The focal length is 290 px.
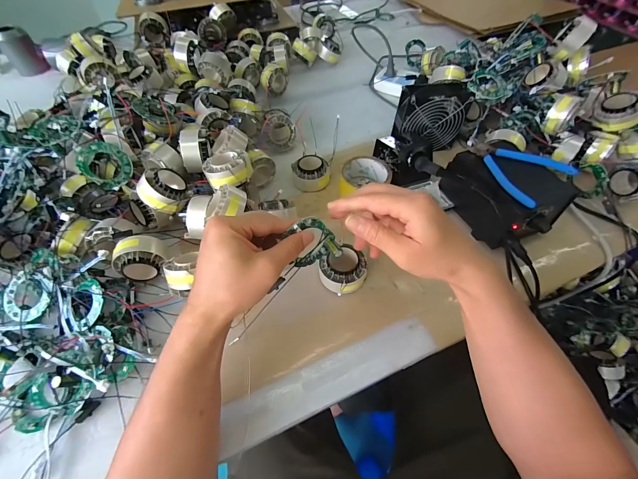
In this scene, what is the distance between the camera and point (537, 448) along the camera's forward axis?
0.881 feet

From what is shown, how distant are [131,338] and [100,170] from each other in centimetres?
28.4

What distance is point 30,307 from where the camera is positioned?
14.77 inches

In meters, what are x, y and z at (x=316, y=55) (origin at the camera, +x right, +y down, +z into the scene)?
(-0.007, -0.500, 0.798)

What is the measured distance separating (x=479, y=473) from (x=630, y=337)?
0.602 meters

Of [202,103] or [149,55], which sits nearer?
[202,103]

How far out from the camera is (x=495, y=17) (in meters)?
1.041

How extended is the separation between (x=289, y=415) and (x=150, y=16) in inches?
36.33

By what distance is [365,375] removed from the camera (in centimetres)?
35.3

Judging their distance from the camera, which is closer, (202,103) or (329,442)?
(329,442)

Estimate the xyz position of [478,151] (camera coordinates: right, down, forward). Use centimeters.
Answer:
(24.4, -13.4, 44.5)

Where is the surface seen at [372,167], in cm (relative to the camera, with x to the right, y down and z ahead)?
(9.5, -12.9, 52.1)

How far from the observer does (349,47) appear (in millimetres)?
807

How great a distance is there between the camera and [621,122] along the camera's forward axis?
50.3cm

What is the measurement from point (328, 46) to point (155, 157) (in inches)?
23.44

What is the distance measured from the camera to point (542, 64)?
1.735ft

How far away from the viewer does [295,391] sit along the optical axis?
336mm

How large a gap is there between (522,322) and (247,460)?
39.4cm

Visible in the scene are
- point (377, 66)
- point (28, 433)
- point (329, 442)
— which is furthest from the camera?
point (377, 66)

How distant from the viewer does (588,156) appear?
51.5 cm

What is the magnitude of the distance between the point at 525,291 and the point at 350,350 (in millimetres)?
264

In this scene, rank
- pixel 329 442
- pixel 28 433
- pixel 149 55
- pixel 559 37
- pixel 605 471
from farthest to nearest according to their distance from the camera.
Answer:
pixel 149 55 > pixel 559 37 > pixel 329 442 > pixel 28 433 > pixel 605 471

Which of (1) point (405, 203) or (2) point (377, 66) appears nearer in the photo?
(1) point (405, 203)
